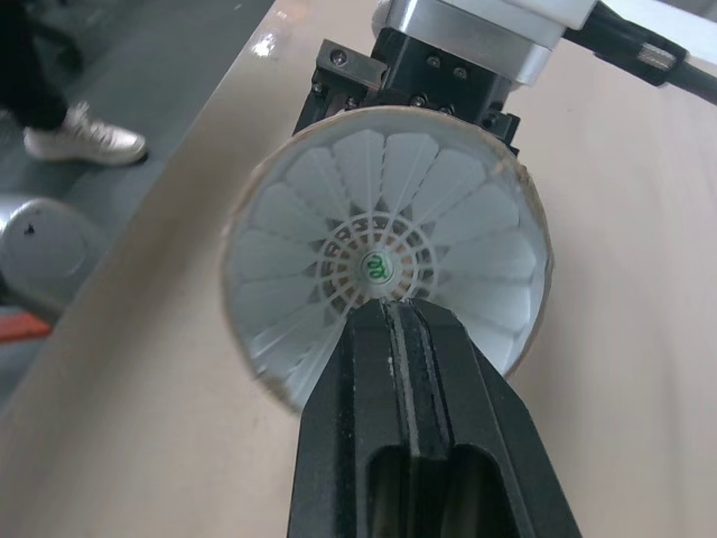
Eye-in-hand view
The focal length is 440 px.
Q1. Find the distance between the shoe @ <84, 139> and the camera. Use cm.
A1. 118.7 cm.

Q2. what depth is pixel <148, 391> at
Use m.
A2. 0.175 m.

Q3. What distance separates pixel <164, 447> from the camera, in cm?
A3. 16.7 cm.

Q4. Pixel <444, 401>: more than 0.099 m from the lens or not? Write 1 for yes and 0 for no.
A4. 0

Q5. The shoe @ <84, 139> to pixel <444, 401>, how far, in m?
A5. 1.404 m.

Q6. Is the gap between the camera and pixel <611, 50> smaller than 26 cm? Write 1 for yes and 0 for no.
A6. 1

